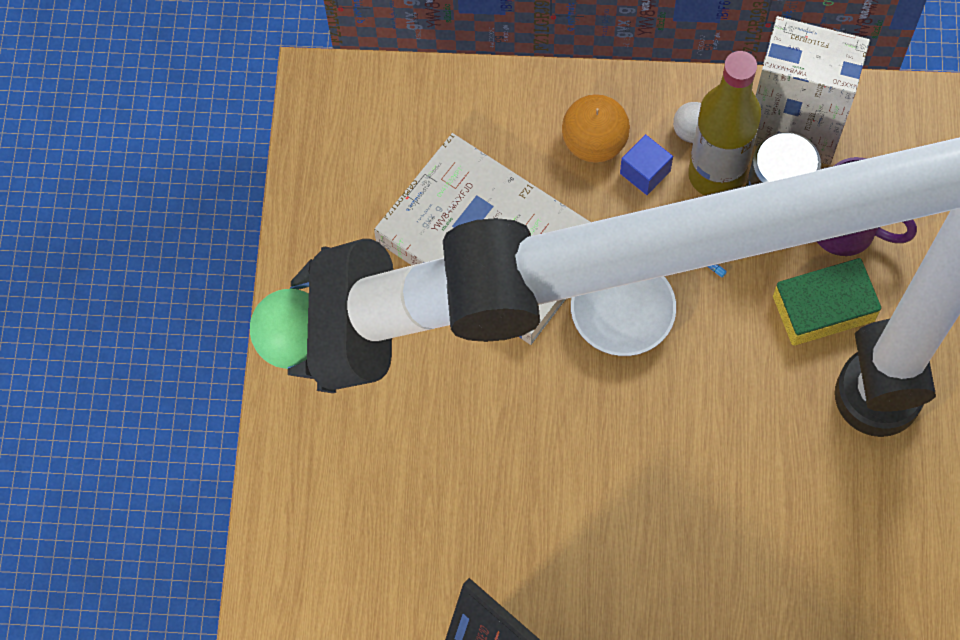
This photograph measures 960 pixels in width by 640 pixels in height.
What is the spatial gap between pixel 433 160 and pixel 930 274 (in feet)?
1.935

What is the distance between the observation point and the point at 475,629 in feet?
5.404

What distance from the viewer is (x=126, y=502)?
262.0 centimetres

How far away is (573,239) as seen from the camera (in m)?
1.352

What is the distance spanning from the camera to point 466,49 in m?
2.546

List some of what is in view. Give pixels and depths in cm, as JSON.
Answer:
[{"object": "ball", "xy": [281, 327], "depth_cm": 151.5}, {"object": "bowl", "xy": [626, 316], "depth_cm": 189.5}]

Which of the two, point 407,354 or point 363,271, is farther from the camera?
point 407,354

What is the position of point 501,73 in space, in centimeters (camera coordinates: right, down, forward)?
(2.3, -26.5, 200.4)

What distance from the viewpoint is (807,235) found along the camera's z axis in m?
1.353

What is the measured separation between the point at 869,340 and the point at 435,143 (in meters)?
0.510

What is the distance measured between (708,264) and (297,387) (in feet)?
2.079

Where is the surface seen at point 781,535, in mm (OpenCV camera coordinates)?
(293, 209, 1814)

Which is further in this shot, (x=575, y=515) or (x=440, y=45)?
(x=440, y=45)

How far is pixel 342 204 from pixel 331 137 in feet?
0.261

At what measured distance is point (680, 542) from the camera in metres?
1.814

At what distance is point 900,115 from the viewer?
1975mm

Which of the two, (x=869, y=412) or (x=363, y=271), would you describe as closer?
(x=363, y=271)

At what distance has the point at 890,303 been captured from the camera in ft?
6.229
